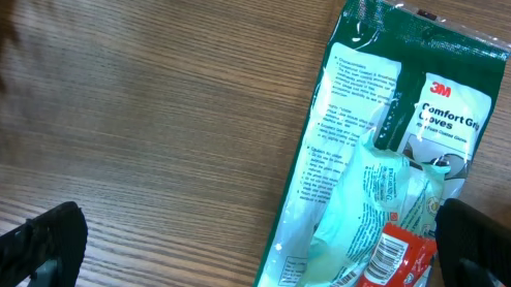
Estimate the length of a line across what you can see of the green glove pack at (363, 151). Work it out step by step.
Real size ≈ 12.4 cm
Endpoints: (303, 132), (461, 184)
Size in pixels = sqrt((461 - 303)^2 + (184 - 132)^2) = 166 px
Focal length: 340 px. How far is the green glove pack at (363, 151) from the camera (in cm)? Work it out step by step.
Distance = focal length * real size / size in pixels = 340 * 12.4 / 166 = 25.4 cm
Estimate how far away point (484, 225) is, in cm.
7.7
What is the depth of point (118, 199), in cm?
24.5
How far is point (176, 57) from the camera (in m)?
0.244
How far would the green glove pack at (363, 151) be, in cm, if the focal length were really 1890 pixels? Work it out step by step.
Distance = focal length * real size / size in pixels = 1890 * 12.4 / 166 = 141.2 cm
